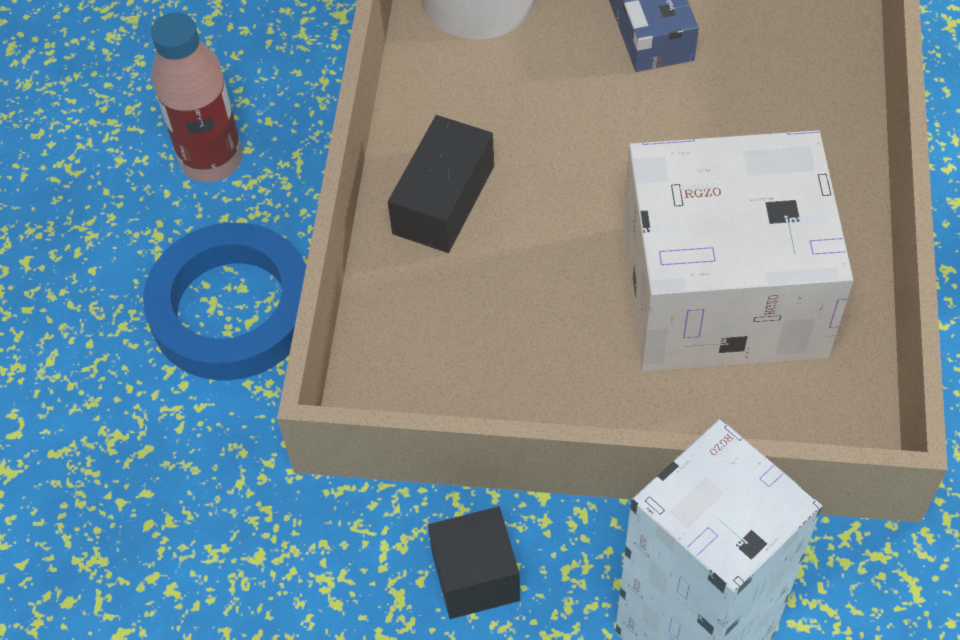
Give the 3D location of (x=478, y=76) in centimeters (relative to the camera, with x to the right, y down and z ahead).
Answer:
(-0.1, -18.4, 117.0)

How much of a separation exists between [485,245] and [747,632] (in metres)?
0.35

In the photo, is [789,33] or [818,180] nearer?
[818,180]

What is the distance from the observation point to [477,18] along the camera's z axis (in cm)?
117.0

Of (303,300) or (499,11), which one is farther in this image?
(499,11)

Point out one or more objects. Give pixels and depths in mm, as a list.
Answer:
- box (713, 545): 763 mm
- bottle (194, 100): 1053 mm

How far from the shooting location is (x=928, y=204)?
1008mm

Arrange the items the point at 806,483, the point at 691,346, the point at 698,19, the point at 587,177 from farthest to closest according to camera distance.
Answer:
the point at 698,19 → the point at 587,177 → the point at 691,346 → the point at 806,483

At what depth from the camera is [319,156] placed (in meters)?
1.14

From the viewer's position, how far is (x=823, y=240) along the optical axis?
3.171 ft

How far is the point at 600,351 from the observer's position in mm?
1042

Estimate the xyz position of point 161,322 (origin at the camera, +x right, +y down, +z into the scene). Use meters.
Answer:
(-0.214, 0.002, 1.040)

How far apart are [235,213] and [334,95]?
0.414ft

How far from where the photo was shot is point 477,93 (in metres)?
1.16

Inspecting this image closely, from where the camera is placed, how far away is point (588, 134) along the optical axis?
1138mm

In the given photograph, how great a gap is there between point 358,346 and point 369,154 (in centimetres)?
16.3

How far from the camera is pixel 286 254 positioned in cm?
106.6

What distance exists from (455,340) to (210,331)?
16.9 centimetres
